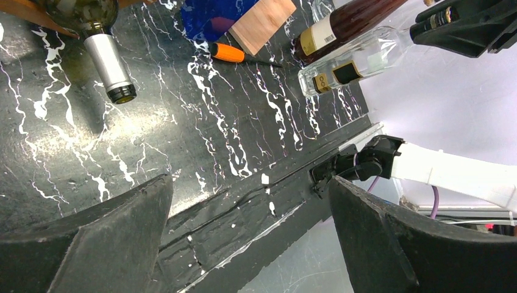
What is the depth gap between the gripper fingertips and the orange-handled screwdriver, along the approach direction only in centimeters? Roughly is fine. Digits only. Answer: 34
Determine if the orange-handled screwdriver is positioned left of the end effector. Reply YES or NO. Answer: YES
